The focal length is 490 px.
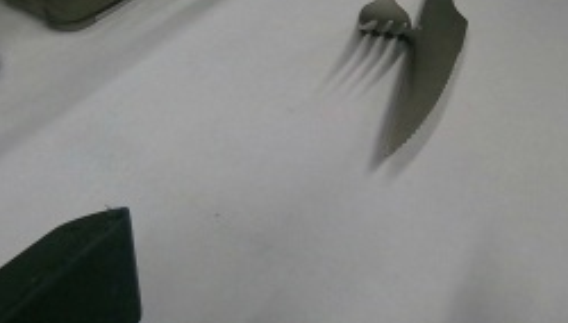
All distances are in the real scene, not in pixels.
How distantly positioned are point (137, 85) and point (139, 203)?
5.5 centimetres

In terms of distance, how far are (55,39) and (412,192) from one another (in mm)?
149

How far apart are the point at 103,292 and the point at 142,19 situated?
16.3 cm

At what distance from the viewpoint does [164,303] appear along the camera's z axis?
0.134m

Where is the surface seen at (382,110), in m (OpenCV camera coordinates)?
(0.038, -0.020, 0.188)

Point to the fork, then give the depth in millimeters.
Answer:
[385, 17], 224 millimeters

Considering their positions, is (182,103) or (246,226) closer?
(246,226)

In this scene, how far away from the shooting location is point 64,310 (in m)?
0.068

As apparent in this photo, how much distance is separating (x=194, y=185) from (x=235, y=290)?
1.56 inches

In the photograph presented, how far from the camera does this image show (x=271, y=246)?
0.483ft

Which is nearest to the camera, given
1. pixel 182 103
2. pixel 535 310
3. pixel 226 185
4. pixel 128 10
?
pixel 535 310

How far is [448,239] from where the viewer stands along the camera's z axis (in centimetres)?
15.1

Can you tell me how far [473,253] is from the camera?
14.8cm

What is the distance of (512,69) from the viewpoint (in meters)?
0.211

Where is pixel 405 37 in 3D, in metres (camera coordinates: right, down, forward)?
(0.053, -0.054, 0.215)

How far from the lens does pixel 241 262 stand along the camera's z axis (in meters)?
0.143

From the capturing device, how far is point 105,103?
183 millimetres

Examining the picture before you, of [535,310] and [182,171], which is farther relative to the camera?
[182,171]
